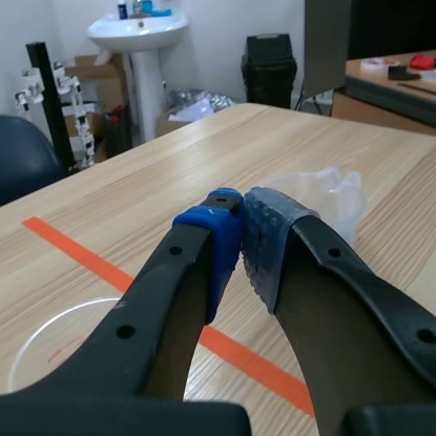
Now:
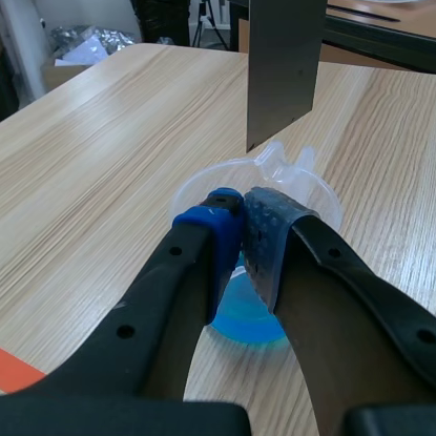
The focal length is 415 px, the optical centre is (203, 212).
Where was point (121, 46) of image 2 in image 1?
[228, 107]
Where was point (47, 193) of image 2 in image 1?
[166, 194]
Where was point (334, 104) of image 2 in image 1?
[397, 161]
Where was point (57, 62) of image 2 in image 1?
[170, 117]
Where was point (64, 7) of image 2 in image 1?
[184, 73]
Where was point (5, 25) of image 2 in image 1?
[134, 84]
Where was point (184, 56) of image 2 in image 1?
[280, 115]
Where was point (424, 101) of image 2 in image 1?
out of view
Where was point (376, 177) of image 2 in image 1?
[418, 213]
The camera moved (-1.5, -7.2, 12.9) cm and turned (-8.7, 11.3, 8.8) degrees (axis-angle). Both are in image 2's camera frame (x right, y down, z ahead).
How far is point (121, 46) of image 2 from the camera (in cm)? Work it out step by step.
In image 1: (228, 107)
Lens distortion: small
Corrected for the turn = (228, 107) rotated by (8.7, -11.3, -8.8) degrees = (122, 39)
Shift in y = 39 − 46 = -7 px, too small to triangulate
Depth by eye ≈ 218.5 cm
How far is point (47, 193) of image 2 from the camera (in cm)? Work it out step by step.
In image 1: (166, 194)
Lens distortion: small
Corrected for the turn = (166, 194) rotated by (8.7, -11.3, -8.8) degrees = (72, 141)
Shift in y = 141 − 193 = -52 px
Pixels from centre = 141 − 212 = -71 px
Depth = (focal length × move down − pixels from centre × move ahead) ÷ shift = (415 × (-7.2) − (-71) × 12.9) ÷ (-52) = (-2988 − (-915.9)) ÷ (-52) = -2072.1 ÷ (-52) = 39.8 cm
